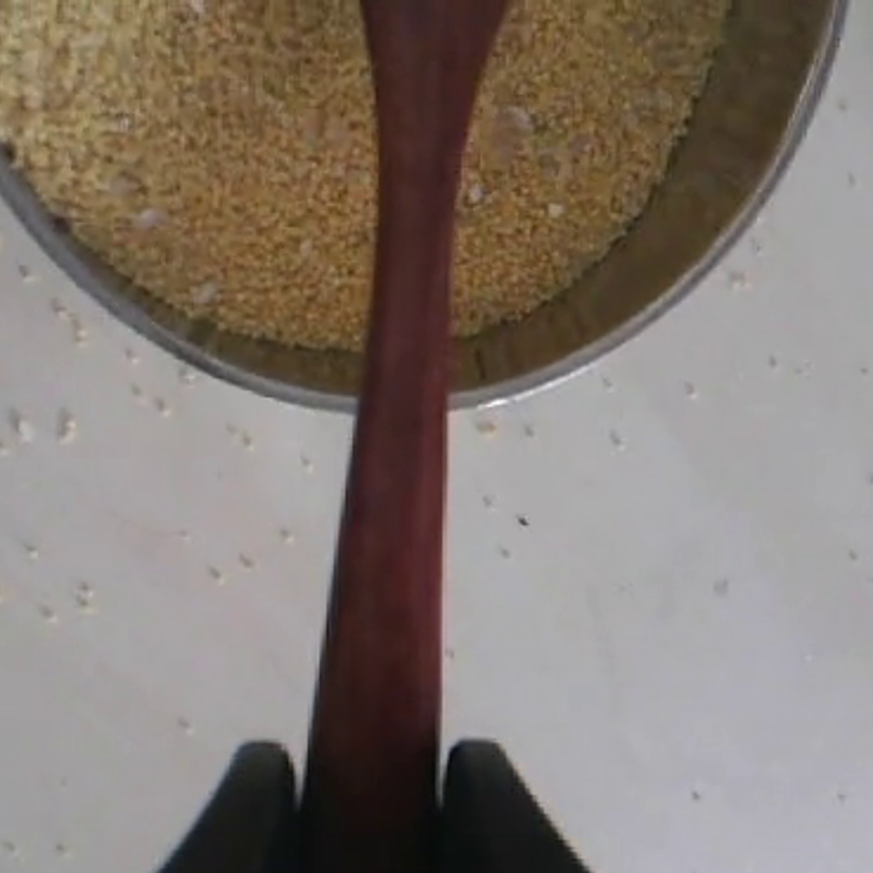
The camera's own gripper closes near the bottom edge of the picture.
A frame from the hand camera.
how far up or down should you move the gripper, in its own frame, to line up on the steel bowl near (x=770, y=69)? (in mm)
Move the gripper 74 millimetres up.

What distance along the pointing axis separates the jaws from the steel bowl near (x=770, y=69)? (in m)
0.104 metres along the approach axis.

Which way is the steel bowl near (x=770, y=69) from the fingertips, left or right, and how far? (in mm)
Around 66 millimetres right.

